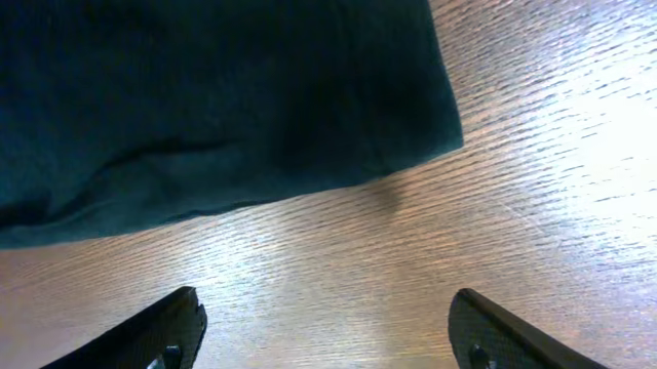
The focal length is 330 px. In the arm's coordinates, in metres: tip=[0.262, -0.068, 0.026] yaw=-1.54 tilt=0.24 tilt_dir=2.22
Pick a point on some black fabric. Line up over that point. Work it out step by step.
Black fabric: at (192, 108)
Where the gripper would land: (345, 222)
Error right in the image ~ -0.052 m
Error up in the image ~ 0.043 m
Image right, in the arm's axes = (cos(yaw), sin(yaw)) = (cos(-1.54), sin(-1.54)) = (0.031, -1.000)
Image up, in the arm's axes = (-sin(yaw), cos(yaw)) = (1.000, 0.031)
Move = error right * image right + error up * image up = -0.052 * (0.031, -1.000) + 0.043 * (1.000, 0.031) = (0.041, 0.053) m
New position = tip + move = (0.262, -0.068) + (0.041, 0.053) = (0.303, -0.015) m
Distance to move = sqrt(0.041**2 + 0.053**2) = 0.067 m
Lined up already (within 0.02 m)? 0.067 >= 0.02, so no
